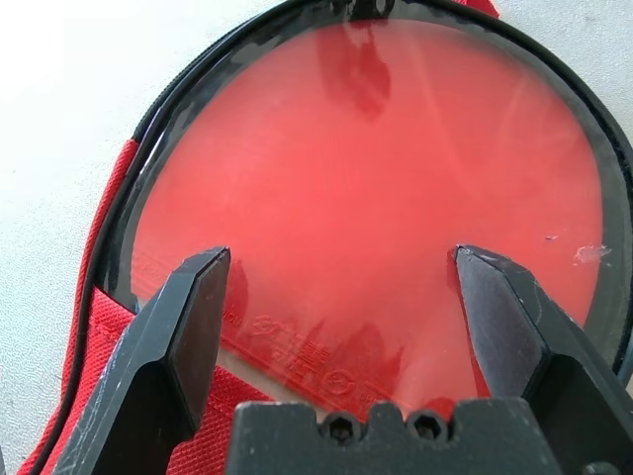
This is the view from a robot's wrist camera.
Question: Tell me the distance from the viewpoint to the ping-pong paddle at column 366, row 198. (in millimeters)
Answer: About 143 mm.

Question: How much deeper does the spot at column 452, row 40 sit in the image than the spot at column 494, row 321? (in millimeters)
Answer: About 63 mm.

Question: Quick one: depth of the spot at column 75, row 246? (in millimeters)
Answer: About 159 mm.

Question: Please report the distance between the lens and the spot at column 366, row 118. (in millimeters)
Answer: About 151 mm.

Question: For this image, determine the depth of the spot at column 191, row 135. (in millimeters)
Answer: About 153 mm.

